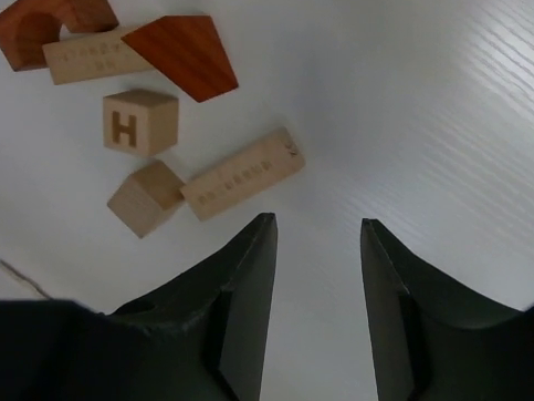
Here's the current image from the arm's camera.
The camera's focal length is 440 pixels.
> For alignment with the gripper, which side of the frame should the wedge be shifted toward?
right
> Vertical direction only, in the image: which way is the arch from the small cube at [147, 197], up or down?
up
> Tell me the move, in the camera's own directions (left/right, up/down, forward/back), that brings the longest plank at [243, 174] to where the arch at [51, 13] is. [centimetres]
left: 10.0 cm / up: 8.6 cm / back: 1.7 cm
